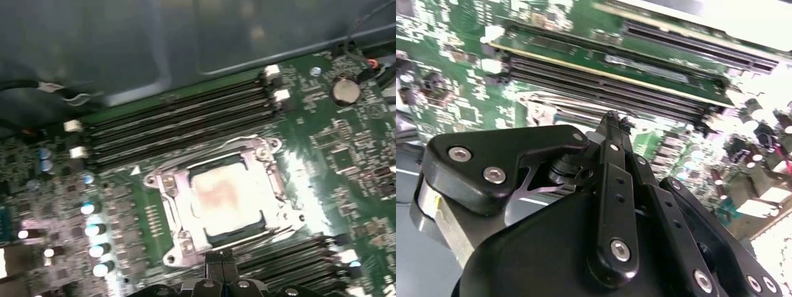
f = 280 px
> i need the depth for the cpu cover seen at [169, 189]
Answer in cm. No need to be exact.
About 19 centimetres
> distance camera the surface at [87, 123]
Answer in cm. No need to be exact.
About 20 centimetres
> Is it the case that the surface at [344, 210] is closer to the camera than the surface at [48, 32]?
No
> From the viewpoint of this shot, is the surface at [335, 114] under 30 centimetres away?
Yes
> What's the range from the camera to the surface at [26, 293], in cm? No need to be exact.
About 18 centimetres
> Checking: how far is the surface at [292, 195] from my camera right now, in cm? No need to be exact.
About 20 centimetres
